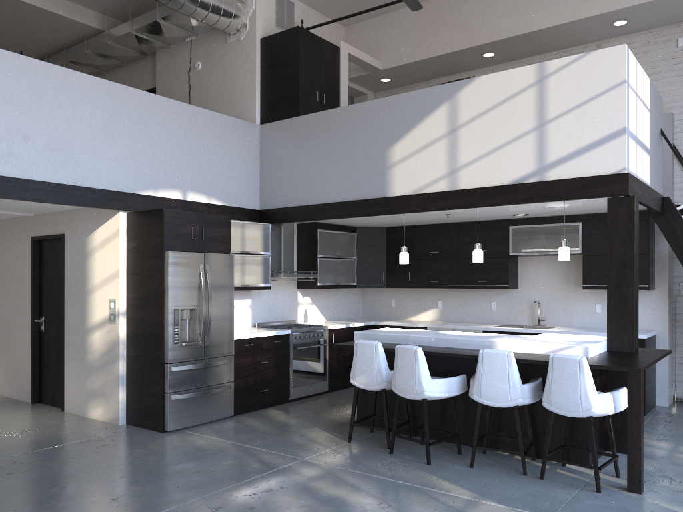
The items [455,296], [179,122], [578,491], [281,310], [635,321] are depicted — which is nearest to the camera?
[578,491]

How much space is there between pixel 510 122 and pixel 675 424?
351 cm

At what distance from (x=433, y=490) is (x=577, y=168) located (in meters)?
3.07

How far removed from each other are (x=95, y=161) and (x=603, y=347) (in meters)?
5.03

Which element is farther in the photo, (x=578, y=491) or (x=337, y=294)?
(x=337, y=294)

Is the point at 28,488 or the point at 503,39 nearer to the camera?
the point at 28,488

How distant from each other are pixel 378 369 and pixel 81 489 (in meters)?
2.48

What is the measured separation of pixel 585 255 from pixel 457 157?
91.2 inches

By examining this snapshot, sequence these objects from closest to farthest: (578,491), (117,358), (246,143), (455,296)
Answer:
1. (578,491)
2. (117,358)
3. (246,143)
4. (455,296)

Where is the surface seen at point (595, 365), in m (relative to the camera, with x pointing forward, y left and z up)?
(4.24, -1.83, -0.72)

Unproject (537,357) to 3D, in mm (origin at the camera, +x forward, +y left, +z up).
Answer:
(4646, -1543, -727)

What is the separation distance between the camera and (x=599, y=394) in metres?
4.18

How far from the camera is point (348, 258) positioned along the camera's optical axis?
28.3ft

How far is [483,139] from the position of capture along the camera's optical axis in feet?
19.1

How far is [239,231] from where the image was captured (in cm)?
691

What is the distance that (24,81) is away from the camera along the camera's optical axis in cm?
531

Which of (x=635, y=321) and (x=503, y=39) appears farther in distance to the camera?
(x=503, y=39)

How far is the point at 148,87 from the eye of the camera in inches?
365

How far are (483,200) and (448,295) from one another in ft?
9.81

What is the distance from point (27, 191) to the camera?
208 inches

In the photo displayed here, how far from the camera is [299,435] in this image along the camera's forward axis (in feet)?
18.4

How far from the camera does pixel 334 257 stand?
8343 millimetres

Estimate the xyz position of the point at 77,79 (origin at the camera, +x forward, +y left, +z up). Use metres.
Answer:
(5.71, 2.55, 1.79)
